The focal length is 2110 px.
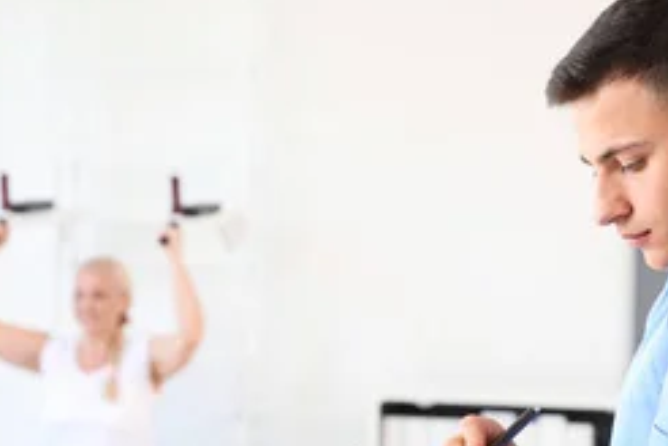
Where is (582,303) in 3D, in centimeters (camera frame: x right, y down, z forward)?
(67, 22, 570)

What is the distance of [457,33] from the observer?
576 centimetres

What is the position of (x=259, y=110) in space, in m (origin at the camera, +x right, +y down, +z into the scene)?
(-0.21, -0.31, 5.85)

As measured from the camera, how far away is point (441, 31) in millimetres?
5768

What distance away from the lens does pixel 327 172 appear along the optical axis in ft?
19.1

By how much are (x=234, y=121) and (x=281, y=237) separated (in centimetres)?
35

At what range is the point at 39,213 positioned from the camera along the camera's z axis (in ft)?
18.9

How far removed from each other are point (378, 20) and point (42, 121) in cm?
100

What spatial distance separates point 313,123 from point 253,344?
63 cm

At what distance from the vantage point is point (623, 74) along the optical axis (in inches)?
72.0

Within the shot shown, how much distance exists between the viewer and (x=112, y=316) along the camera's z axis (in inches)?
212

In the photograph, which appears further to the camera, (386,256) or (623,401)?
(386,256)

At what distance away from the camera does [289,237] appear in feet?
19.2

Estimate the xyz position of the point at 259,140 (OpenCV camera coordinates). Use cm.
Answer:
(-21, -23, 585)

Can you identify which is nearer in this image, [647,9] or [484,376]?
[647,9]

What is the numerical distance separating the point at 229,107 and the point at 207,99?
2.6 inches

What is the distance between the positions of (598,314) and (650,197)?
3.90m

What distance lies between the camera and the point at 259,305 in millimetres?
5856

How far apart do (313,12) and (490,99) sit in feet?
1.78

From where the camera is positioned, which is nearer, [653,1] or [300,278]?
[653,1]

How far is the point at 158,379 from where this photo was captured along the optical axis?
544cm
